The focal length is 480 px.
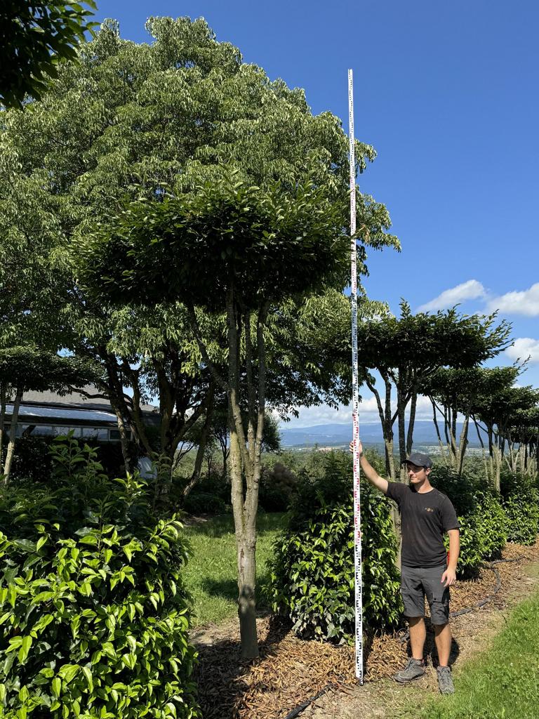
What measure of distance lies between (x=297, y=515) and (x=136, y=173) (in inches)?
301

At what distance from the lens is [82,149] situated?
11000 mm

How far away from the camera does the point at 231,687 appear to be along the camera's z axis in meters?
3.62

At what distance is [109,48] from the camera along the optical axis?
12219mm

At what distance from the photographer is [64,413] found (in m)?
20.4

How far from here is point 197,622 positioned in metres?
5.39

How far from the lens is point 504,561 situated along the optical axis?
870cm

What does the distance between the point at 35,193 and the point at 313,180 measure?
551 centimetres

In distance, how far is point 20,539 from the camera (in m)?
2.30

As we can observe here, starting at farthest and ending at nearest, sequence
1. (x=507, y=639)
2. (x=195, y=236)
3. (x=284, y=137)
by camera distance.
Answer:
(x=284, y=137) → (x=507, y=639) → (x=195, y=236)

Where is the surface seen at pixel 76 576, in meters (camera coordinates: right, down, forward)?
(-0.96, 1.08, 2.40)

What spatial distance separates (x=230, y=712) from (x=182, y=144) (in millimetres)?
10305

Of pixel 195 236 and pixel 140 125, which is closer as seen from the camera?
pixel 195 236

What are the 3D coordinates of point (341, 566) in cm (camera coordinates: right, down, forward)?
(68, 196, 457)

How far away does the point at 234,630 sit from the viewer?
5.03 metres

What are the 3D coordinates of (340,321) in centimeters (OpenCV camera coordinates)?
(107, -57, 734)

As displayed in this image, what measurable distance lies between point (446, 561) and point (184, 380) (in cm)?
1024

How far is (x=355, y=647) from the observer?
4.06 metres

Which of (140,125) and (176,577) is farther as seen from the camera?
(140,125)

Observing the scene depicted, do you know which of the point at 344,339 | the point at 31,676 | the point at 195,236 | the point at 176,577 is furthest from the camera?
the point at 344,339

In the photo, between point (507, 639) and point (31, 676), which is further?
point (507, 639)

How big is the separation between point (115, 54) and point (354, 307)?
11.7 meters

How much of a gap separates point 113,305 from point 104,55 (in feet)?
34.8
